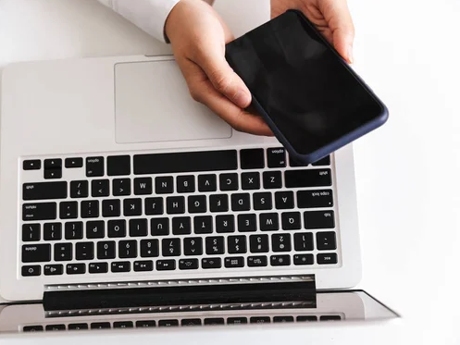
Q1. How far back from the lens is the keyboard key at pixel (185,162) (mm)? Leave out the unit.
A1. 628

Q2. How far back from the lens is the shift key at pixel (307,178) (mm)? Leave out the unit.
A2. 616

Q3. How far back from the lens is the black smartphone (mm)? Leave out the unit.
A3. 593

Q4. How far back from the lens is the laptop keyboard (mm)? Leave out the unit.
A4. 621

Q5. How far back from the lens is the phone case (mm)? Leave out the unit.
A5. 562

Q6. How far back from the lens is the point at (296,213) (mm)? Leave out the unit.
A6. 613

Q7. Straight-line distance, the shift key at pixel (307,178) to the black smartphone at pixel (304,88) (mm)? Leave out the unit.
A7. 76

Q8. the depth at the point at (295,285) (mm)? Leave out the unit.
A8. 613

